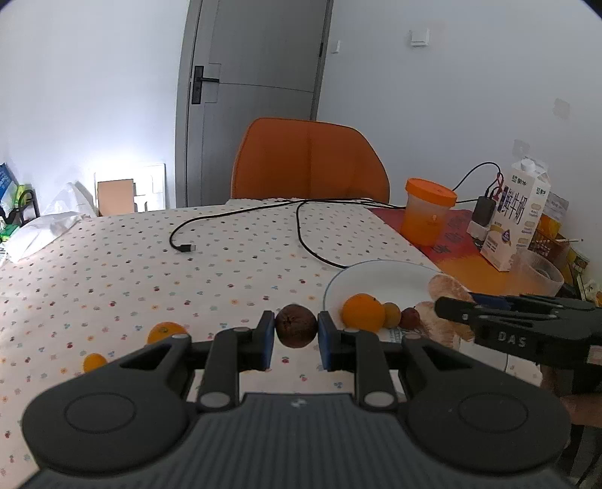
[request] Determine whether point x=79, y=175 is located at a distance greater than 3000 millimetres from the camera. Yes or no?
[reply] no
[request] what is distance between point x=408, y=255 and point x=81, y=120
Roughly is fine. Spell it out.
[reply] one thousand seven hundred thirty-three millimetres
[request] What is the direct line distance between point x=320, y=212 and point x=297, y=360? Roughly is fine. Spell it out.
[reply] three hundred fifty-six millimetres
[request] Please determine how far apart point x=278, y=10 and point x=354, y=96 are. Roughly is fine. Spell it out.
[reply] seven hundred fifty millimetres
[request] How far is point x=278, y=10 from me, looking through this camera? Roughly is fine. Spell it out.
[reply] one thousand two hundred thirteen millimetres
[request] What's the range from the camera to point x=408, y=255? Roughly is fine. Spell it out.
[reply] four hundred thirty-six millimetres
